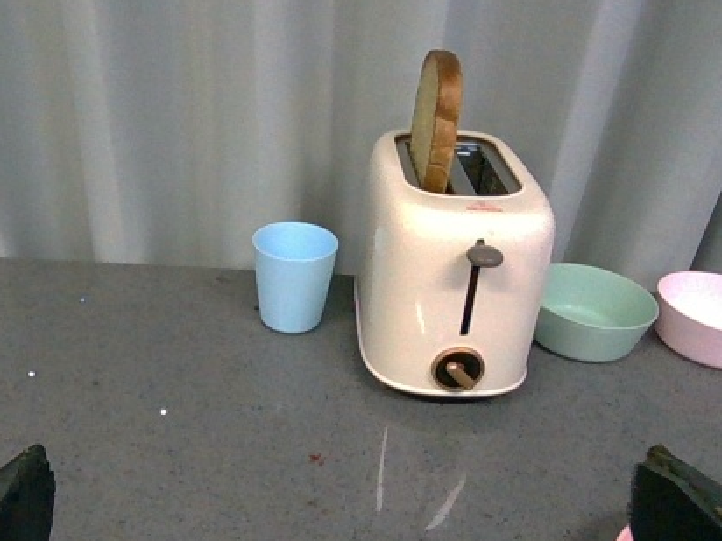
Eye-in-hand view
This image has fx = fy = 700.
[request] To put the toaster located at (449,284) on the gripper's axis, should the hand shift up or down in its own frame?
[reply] down
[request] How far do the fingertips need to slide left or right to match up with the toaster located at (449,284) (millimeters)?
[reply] 117 millimeters to the right
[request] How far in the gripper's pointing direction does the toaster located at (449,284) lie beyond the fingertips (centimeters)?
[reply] about 37.5 centimeters
